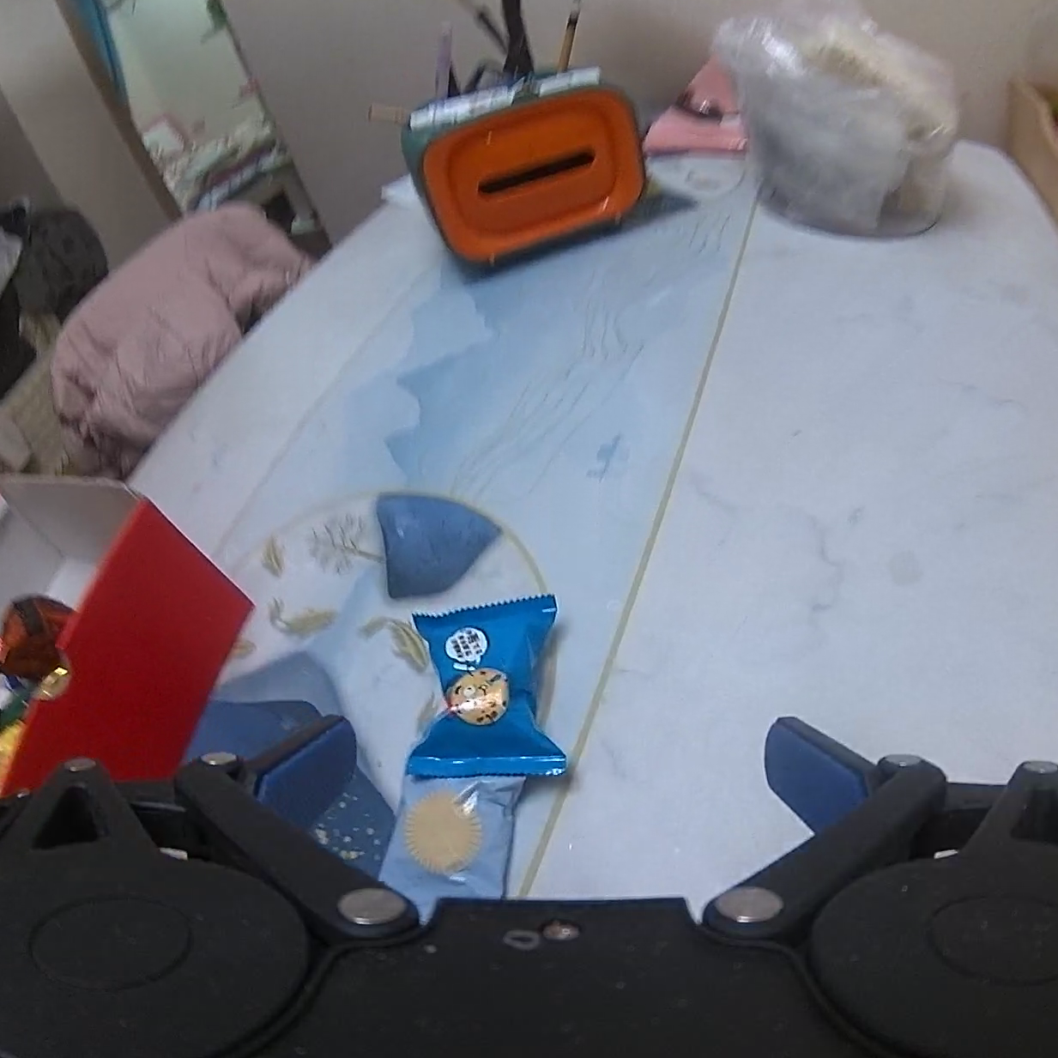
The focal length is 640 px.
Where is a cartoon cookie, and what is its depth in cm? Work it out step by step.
Pixel: (479, 695)
Opposite edges: (445, 696), (508, 696)
Apparent size = 508 − 445 = 63 px
Actual size ≈ 2.6 cm
Depth = focal length × actual size / apparent size = 640 × 2.6 / 63 = 26.4 cm
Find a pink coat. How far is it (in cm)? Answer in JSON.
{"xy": [149, 335], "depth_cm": 83.5}
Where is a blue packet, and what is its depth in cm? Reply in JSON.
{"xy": [488, 649], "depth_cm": 27.4}
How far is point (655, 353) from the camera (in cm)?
40.7
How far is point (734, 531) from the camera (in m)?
0.317
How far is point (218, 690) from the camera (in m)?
0.334
